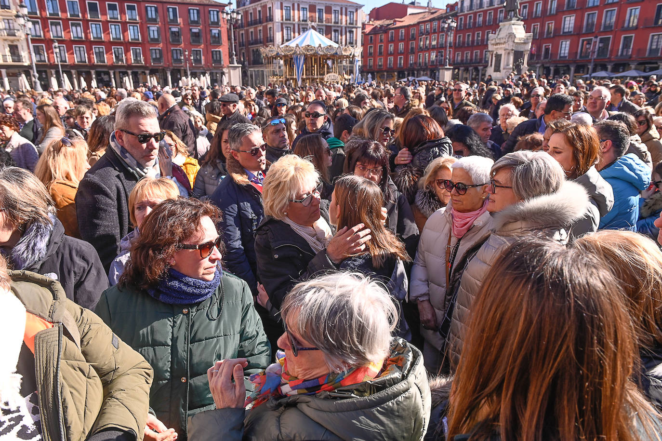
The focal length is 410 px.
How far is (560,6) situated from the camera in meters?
41.6

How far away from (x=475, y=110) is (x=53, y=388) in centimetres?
735

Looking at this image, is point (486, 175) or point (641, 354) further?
point (486, 175)

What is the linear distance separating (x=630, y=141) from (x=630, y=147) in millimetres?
415

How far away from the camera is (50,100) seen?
11.1 m

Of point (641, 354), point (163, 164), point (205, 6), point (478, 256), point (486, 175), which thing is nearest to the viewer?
point (641, 354)

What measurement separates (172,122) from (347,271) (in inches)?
216

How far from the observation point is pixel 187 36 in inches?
1858

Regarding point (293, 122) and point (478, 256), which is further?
point (293, 122)

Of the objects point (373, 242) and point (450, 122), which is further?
point (450, 122)

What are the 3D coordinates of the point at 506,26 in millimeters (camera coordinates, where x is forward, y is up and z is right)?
(21625, 10272, 9290)

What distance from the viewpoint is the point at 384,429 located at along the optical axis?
1244 mm

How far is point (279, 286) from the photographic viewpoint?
241 centimetres

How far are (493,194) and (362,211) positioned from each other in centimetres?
79

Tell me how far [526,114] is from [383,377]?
847cm

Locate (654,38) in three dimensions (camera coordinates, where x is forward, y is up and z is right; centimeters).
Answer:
(3512, 1565, 2780)

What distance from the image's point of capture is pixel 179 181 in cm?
414

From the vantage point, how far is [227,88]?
16.0 metres

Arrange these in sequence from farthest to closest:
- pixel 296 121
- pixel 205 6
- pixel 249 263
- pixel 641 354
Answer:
1. pixel 205 6
2. pixel 296 121
3. pixel 249 263
4. pixel 641 354

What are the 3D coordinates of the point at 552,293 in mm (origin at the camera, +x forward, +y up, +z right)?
(1021, -183, 553)

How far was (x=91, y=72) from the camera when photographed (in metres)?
44.4

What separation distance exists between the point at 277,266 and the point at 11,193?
4.59 feet

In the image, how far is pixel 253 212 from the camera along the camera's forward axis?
3123mm
